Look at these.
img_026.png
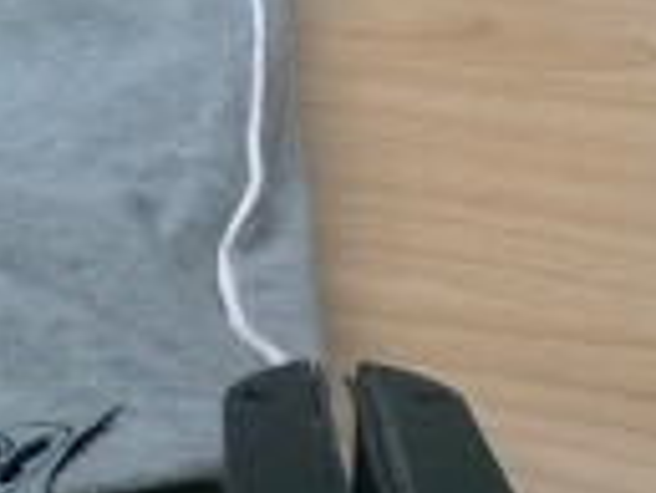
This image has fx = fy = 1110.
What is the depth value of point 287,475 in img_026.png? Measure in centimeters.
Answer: 8.7 cm
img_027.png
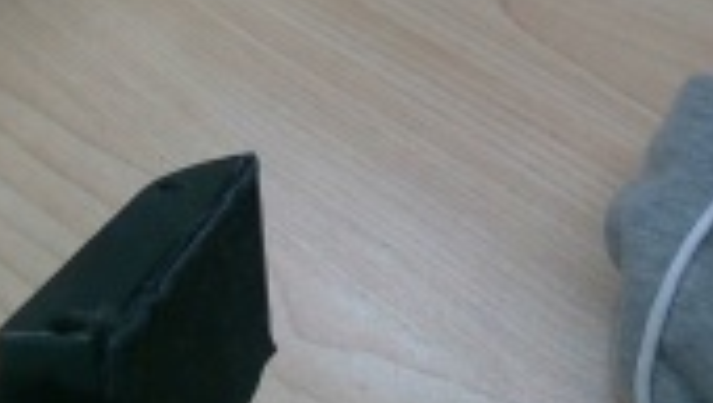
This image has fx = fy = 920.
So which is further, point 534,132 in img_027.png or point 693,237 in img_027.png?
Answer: Point 534,132 in img_027.png
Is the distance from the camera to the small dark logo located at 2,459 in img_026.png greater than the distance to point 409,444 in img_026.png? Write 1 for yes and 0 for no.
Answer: 1
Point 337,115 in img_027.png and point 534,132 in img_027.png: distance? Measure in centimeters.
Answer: 5.5 cm
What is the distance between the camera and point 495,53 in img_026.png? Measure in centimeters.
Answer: 29.3 cm
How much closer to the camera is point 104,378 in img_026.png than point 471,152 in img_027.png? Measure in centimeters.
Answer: 4.0 cm
